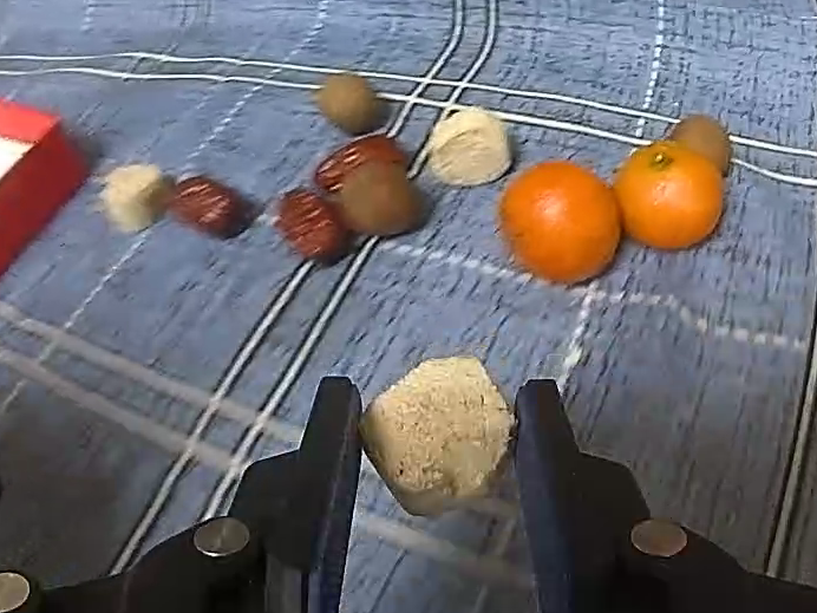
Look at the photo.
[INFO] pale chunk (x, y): x=440, y=452
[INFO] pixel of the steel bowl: Not in view
